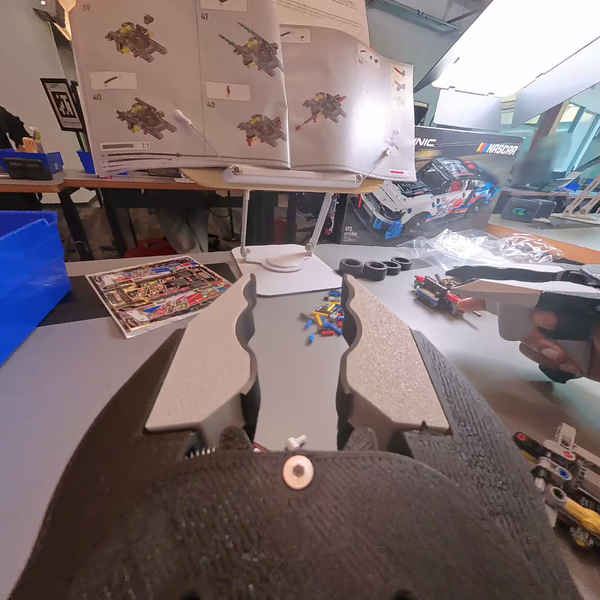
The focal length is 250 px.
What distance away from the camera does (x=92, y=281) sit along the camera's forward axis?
1.236 ft

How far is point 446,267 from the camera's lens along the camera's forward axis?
535mm

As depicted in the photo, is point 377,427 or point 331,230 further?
point 331,230

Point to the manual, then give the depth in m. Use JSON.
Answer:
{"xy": [227, 84], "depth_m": 0.318}

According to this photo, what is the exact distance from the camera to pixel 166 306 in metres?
0.337

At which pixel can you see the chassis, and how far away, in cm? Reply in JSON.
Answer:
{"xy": [435, 293], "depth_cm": 37.9}

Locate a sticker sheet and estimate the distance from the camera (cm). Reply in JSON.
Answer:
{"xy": [156, 292], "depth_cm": 36.6}

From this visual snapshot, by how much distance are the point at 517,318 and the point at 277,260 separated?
35.9cm

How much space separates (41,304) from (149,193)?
142.3 centimetres

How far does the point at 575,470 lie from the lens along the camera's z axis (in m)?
0.164

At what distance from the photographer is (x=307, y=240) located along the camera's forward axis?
2510 mm

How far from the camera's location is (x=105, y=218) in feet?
10.575

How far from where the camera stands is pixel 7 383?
21.7 centimetres

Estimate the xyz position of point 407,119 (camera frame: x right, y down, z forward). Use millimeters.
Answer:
(189, -318, 443)

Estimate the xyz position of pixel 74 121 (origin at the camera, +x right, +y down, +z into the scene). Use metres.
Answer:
(-1.690, -1.339, 1.884)

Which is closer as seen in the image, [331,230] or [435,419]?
[435,419]

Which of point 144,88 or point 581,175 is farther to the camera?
point 581,175

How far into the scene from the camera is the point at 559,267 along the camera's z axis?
0.842 feet

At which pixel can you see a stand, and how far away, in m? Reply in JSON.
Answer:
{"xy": [289, 269], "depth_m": 0.455}

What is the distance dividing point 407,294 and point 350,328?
361 millimetres

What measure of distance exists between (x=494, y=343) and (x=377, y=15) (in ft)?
18.643
